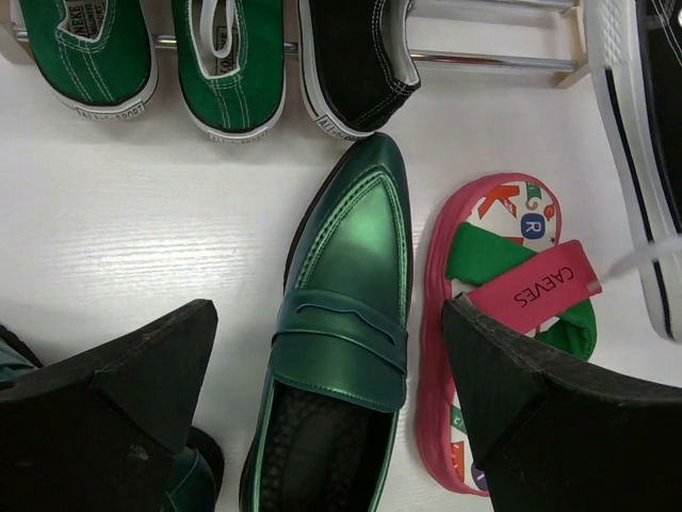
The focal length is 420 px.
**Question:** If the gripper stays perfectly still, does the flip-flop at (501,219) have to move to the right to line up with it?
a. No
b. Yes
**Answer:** a. No

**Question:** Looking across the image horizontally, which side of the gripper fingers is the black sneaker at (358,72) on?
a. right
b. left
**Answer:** a. right

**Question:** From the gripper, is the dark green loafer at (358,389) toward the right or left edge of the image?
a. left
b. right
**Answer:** b. right

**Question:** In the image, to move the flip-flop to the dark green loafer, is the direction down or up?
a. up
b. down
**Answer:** b. down

